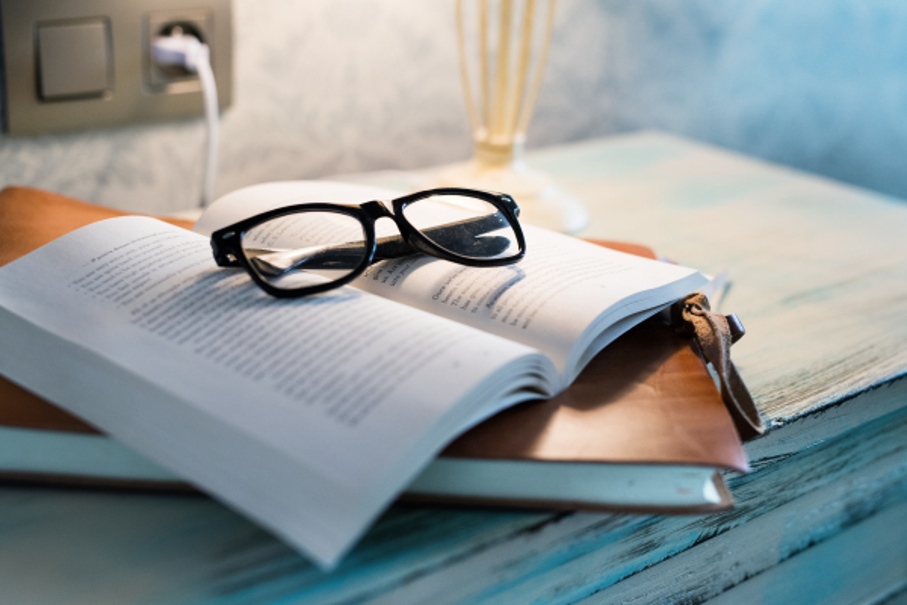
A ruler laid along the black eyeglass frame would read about 13.2 cm.
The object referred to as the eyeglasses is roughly 13.4 cm long.
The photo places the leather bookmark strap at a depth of 46.2 cm.
